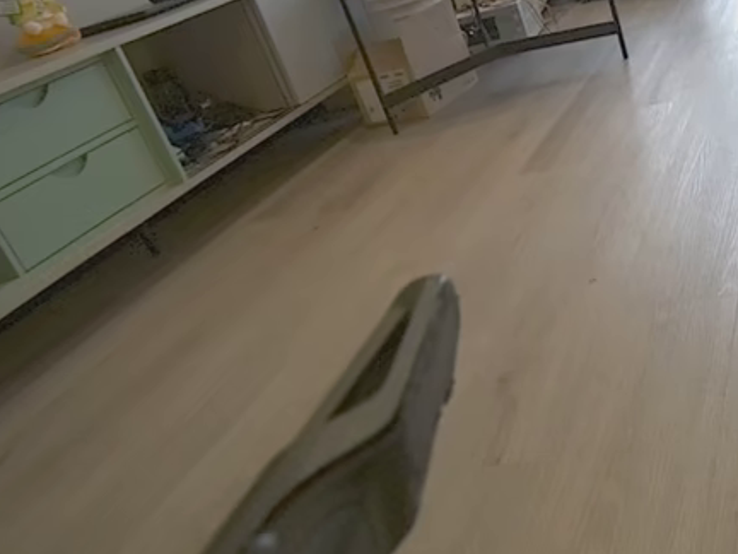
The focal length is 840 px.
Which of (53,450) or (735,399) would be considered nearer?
(735,399)

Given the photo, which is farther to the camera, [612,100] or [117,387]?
[612,100]

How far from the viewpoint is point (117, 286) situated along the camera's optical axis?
2.132 m

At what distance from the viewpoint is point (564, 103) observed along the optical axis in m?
2.090

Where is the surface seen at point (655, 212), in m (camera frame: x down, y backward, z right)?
(-0.099, -1.357, 0.467)

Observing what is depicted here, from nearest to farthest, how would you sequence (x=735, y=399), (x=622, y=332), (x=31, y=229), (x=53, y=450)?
(x=735, y=399) < (x=622, y=332) < (x=53, y=450) < (x=31, y=229)

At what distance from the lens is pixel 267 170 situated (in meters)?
2.600

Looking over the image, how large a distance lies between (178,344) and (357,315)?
0.373 m

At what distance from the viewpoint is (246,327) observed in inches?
64.36

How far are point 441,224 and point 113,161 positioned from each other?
0.721 metres

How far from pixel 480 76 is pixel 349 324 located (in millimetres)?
1465

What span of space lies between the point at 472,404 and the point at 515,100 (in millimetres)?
1354

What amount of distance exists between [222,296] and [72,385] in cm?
28.9

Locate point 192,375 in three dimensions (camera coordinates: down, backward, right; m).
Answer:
(0.154, -1.552, -0.272)

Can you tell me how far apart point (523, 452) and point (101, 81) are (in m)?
1.348

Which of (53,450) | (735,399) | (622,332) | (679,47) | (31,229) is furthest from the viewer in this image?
(679,47)

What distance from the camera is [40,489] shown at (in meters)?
1.409

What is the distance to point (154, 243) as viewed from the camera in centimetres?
229.4

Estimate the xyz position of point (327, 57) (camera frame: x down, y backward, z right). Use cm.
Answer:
(-61.1, -243.9, -11.8)

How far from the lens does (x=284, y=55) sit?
2.314 meters

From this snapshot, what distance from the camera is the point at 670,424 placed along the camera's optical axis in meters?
0.902

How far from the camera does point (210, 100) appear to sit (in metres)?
2.441
